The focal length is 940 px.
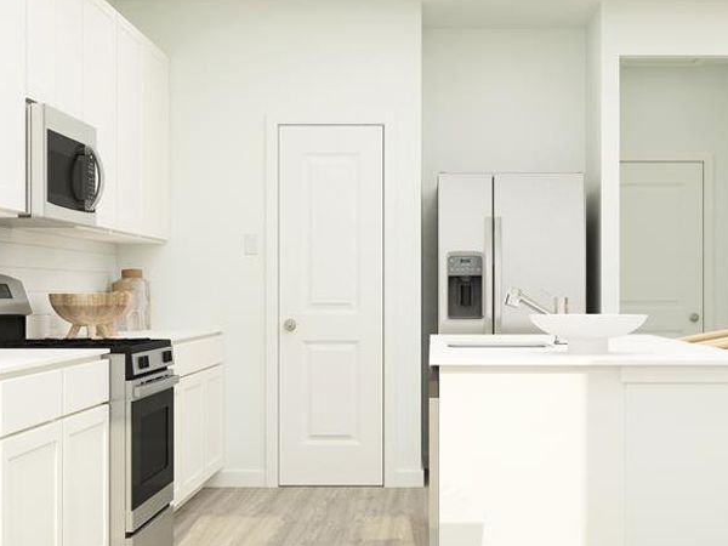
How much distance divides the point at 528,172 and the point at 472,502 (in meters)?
3.12

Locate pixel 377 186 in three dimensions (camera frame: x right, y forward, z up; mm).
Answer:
(80, 5167, 477)

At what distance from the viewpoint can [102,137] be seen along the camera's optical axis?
13.7 feet

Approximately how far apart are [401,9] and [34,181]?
2493 mm

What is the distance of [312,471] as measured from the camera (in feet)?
16.9

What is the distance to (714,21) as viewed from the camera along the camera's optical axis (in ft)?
16.6

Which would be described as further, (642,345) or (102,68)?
(102,68)

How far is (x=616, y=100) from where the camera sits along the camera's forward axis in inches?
202

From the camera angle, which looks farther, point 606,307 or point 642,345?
point 606,307

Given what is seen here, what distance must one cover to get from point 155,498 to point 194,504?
3.62ft

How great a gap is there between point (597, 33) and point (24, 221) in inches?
128

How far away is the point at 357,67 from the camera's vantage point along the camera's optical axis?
5195 millimetres

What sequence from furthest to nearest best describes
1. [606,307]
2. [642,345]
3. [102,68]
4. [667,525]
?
[606,307]
[102,68]
[642,345]
[667,525]

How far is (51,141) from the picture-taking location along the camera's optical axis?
3552 mm

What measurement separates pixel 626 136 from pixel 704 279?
1114mm

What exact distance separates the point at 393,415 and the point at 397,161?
1.39 meters

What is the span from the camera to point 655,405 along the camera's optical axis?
2694 millimetres

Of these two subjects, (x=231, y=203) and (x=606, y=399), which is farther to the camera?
(x=231, y=203)

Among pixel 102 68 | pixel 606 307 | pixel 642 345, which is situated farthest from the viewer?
pixel 606 307

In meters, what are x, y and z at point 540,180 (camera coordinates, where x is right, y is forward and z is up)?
(0.97, 5.11, 0.51)

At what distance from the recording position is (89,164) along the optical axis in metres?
3.84

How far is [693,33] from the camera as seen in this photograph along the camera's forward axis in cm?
507

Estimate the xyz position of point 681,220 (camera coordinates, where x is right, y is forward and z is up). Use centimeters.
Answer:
(217, 628, 36)
